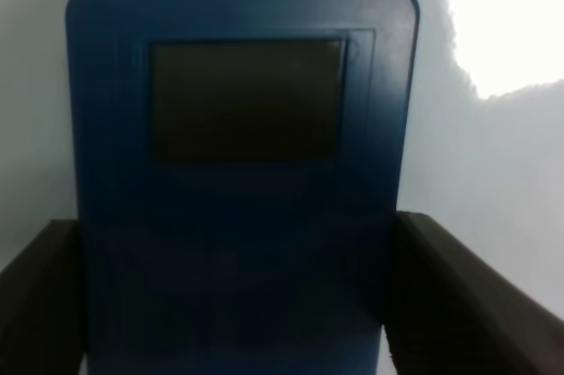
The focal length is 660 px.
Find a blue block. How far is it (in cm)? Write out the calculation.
Position in the image: (240, 126)
Edge pixels: (77, 171), (398, 171)
Size in pixels = 398 - 77 = 321 px
Real size ≈ 5.2 cm
Distance from the camera = focal length * real size / size in pixels = 660 * 5.2 / 321 = 10.7 cm
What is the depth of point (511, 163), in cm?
13.0
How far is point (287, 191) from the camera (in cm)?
10.7
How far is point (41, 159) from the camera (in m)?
0.128
